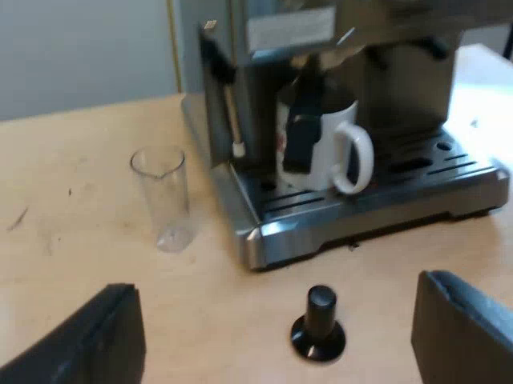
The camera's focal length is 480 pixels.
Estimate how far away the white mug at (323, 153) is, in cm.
49.5
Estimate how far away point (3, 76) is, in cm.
97.1
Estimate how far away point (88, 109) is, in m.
0.745
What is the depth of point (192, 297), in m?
0.477
